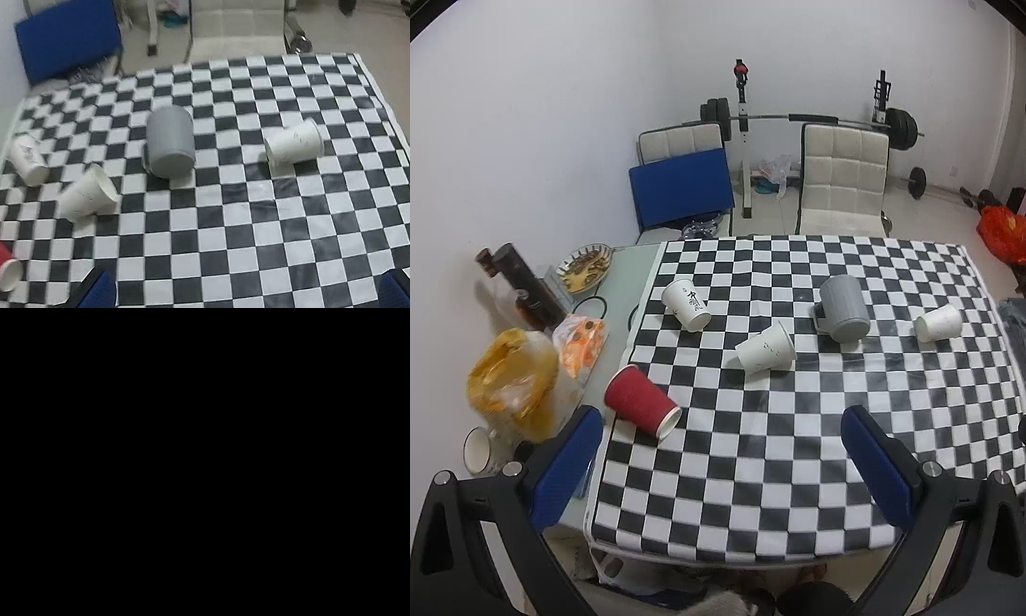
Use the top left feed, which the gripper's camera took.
What's the minimum gripper opening that fits around the tipped paper cup @ (294, 144)? No need to be exact.
=> 0.06 m
What's the distance to the tipped paper cup @ (294, 144) from the camera position? No need to be exact.
=> 0.53 m
How long is the tipped paper cup @ (294, 144) in actual size? No need to be exact.
=> 0.10 m
